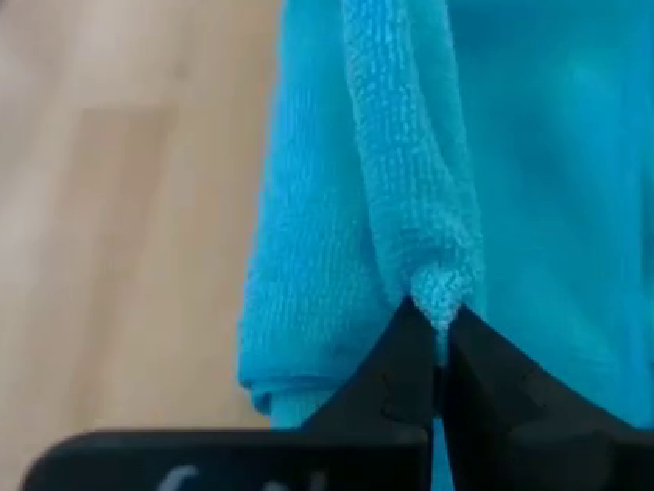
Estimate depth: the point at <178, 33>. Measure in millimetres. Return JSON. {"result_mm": 192}
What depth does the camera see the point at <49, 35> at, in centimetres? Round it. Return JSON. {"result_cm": 20}
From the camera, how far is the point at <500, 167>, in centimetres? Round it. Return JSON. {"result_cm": 14}
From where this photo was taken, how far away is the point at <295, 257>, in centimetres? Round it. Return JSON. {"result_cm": 12}
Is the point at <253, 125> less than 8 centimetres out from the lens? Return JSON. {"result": false}
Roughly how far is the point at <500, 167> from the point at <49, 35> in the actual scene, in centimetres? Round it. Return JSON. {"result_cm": 18}
